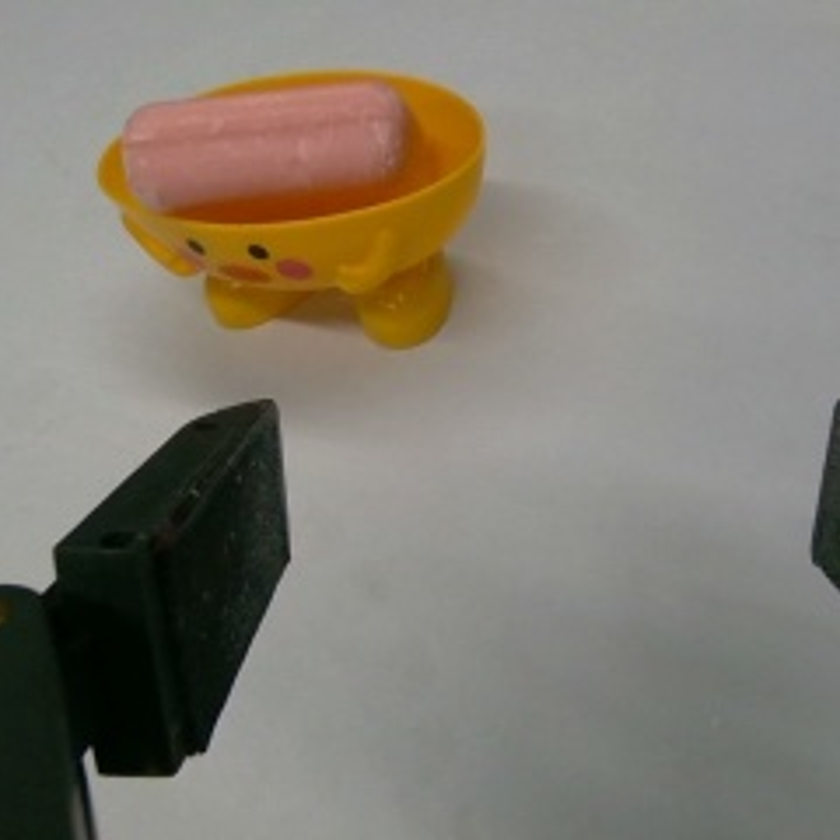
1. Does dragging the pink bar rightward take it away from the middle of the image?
no
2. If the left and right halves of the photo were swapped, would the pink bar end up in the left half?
no
